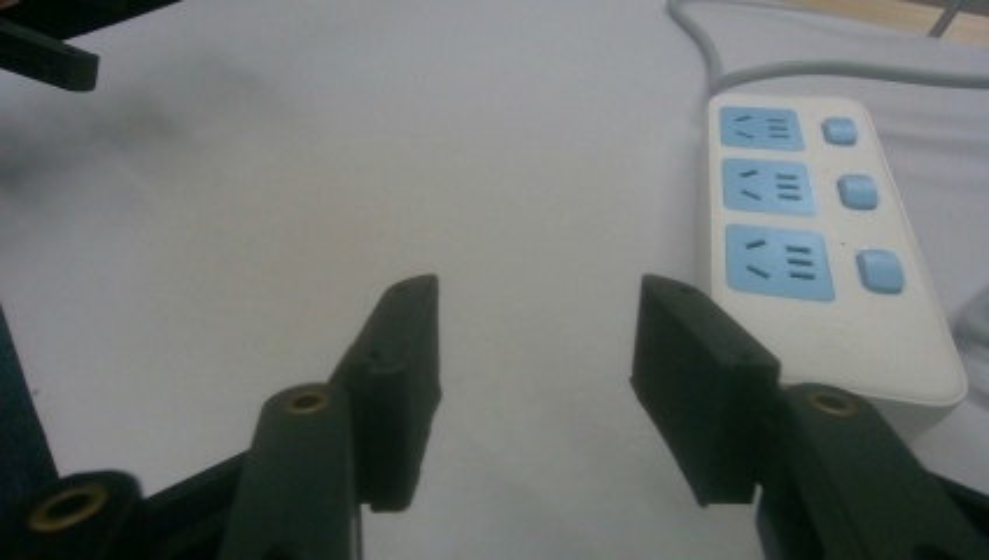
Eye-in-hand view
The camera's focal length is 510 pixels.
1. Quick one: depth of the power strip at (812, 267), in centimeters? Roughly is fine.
Depth: 18cm.
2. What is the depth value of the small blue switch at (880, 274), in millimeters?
171mm or so.
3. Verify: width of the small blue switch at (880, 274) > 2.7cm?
nope
